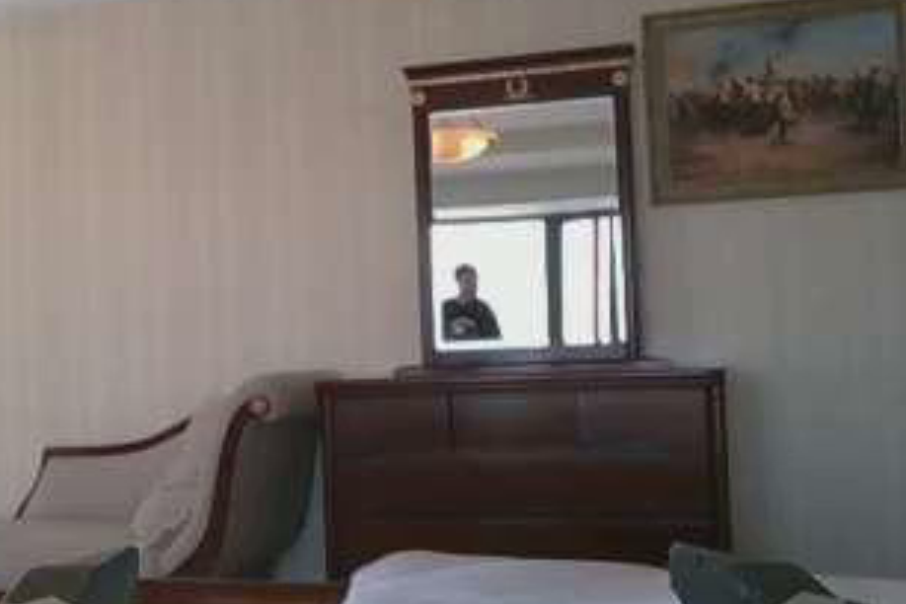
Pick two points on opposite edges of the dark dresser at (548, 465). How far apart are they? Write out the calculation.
Real size ≈ 111.9 cm
Edge pixels: (328, 475), (727, 457)
Size in the image = √((727 - 328)² + (475 - 457)²) = 399 px
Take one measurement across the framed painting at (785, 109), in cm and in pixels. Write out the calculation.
Real size ≈ 58.8 cm
Edge pixels: (779, 0), (791, 192)
Size in the image = √((791 - 779)² + (192 - 0)²) = 192 px
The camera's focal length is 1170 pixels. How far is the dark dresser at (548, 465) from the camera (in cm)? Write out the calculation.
Depth = focal length × real size / size in the image = 1170 × 111.9 / 399 = 328.1 cm
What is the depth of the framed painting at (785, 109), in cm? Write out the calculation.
Depth = focal length × real size / size in the image = 1170 × 58.8 / 192 = 358.3 cm
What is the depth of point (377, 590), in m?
1.667
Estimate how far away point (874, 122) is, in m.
3.461
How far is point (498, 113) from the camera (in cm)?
374.2
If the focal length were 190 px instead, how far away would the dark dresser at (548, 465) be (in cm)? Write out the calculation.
Depth = focal length × real size / size in the image = 190 × 111.9 / 399 = 53.3 cm
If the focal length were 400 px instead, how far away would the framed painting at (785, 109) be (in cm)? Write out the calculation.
Depth = focal length × real size / size in the image = 400 × 58.8 / 192 = 122.5 cm
